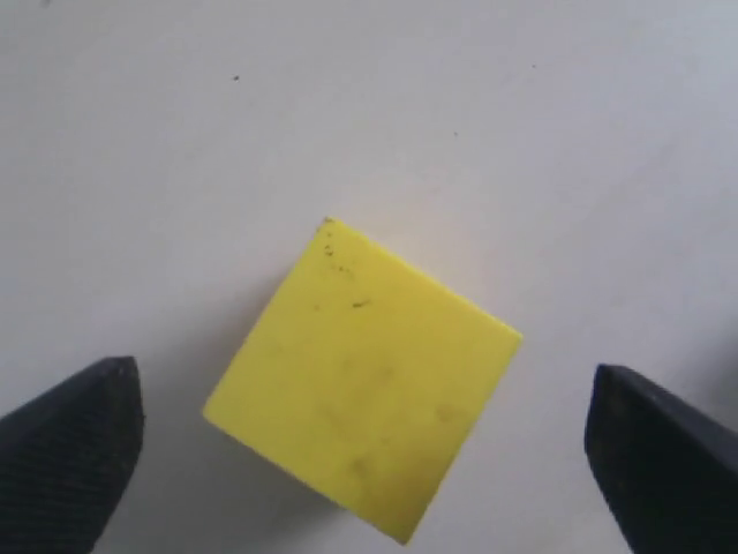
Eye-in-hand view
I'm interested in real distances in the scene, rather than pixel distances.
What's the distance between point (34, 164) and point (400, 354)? 15.8 centimeters.
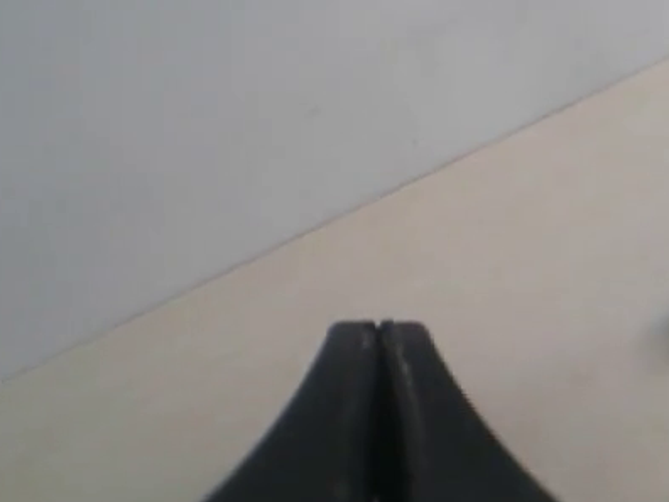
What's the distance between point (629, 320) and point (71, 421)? 46.0 centimeters.
